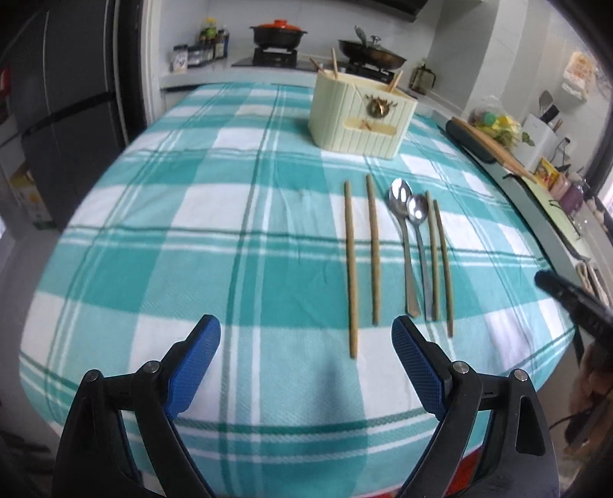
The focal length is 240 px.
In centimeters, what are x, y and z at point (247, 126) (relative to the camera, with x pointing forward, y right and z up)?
(38.4, -10.5, 23.5)

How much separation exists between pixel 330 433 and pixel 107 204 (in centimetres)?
33.3

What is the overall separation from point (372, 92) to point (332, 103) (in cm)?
6.3

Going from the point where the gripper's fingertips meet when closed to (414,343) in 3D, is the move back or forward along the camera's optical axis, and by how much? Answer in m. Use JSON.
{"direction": "back", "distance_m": 0.043}

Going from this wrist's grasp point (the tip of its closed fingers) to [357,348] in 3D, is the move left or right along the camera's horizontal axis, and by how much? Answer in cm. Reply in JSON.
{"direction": "right", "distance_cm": 4.0}

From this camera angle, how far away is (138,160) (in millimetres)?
278

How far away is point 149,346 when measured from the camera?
0.138m

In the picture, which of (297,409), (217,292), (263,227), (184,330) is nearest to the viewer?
(297,409)

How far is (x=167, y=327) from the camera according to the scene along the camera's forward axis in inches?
5.97

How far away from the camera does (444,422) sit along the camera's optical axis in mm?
44

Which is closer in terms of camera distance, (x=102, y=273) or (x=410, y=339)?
(x=410, y=339)

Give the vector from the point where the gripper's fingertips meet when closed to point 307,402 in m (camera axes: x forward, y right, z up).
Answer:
(0.006, 0.002, -0.065)

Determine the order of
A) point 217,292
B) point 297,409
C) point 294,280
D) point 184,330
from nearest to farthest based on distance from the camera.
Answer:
1. point 297,409
2. point 184,330
3. point 217,292
4. point 294,280

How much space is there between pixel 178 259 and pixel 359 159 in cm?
31.2

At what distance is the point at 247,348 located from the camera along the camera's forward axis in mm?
155

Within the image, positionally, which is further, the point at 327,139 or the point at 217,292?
the point at 327,139

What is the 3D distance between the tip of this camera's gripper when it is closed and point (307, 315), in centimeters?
5.1

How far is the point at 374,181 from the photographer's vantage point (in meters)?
0.323

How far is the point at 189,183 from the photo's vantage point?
25.9 centimetres

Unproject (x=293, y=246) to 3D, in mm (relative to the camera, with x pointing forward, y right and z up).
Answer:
(223, -10, 7)

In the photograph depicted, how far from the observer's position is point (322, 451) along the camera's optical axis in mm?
114

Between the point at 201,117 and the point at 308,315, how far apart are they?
17.61 inches

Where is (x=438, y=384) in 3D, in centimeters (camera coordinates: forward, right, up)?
(6.2, 4.6, -4.5)

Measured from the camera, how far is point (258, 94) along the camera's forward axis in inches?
21.14

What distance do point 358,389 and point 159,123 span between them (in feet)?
1.809

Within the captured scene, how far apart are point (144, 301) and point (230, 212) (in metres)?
0.125

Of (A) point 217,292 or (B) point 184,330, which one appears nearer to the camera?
(B) point 184,330
